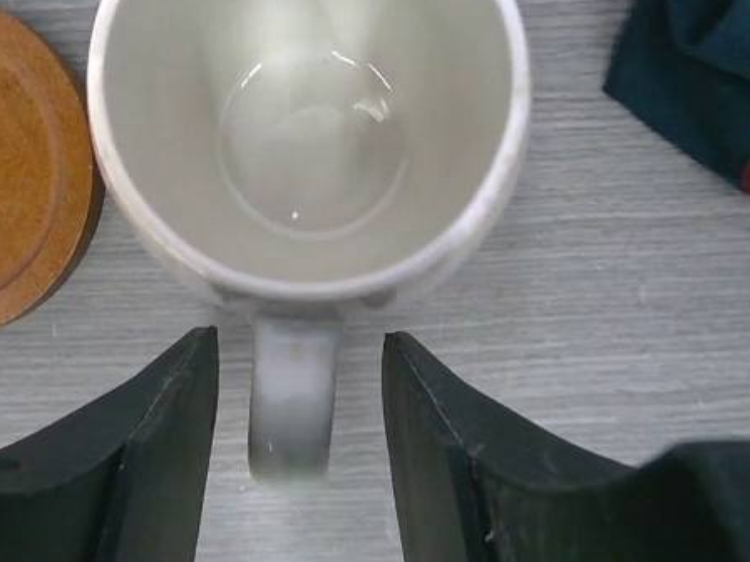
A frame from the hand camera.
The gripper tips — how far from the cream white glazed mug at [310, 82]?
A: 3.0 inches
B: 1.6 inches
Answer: A
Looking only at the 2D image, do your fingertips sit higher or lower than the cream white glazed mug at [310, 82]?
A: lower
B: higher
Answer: A
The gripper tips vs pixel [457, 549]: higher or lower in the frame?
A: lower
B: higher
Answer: B
